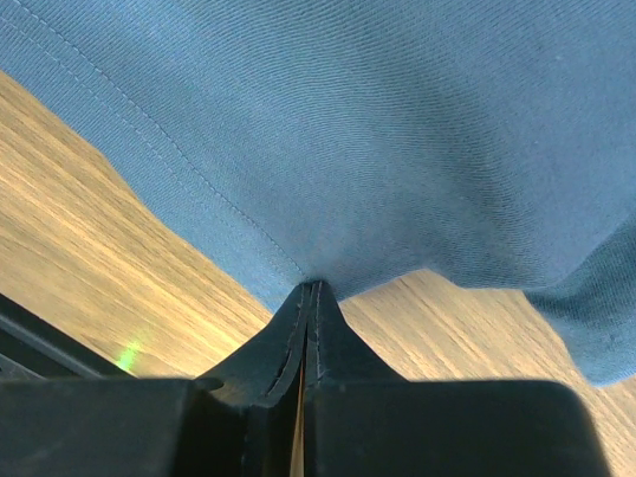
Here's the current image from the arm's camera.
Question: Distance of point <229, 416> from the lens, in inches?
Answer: Around 1.7 in.

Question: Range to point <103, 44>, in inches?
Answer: I'd estimate 4.3 in.

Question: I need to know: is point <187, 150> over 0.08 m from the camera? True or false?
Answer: true

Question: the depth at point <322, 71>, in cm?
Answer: The camera is 10.1 cm from point <322, 71>.

